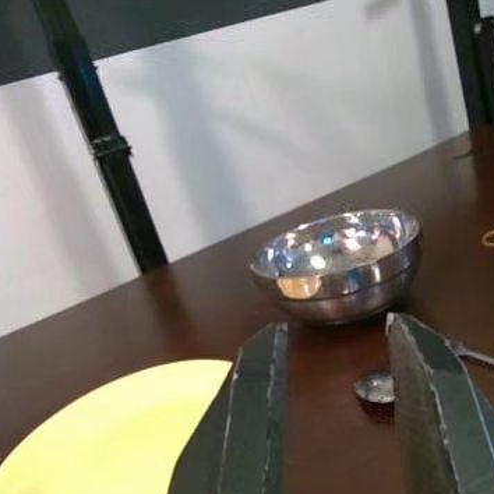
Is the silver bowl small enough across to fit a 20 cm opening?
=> yes
